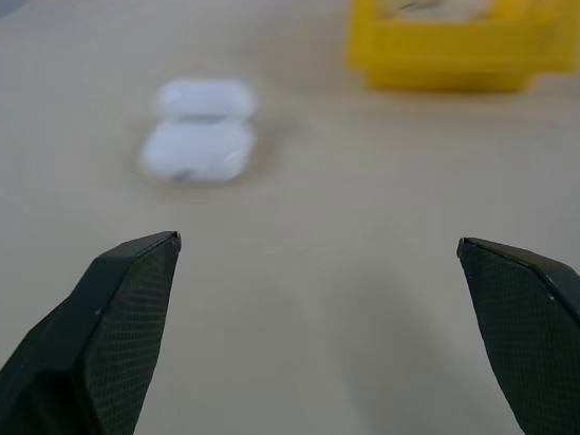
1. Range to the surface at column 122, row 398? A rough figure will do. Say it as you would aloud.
Sixty-seven millimetres.
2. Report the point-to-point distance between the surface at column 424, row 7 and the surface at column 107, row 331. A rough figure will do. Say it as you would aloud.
Two hundred ninety-six millimetres.
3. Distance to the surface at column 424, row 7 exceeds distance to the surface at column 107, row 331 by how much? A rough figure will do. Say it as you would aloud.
Two hundred eighteen millimetres.
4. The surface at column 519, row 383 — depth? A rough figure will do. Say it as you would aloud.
Seventy-five millimetres.
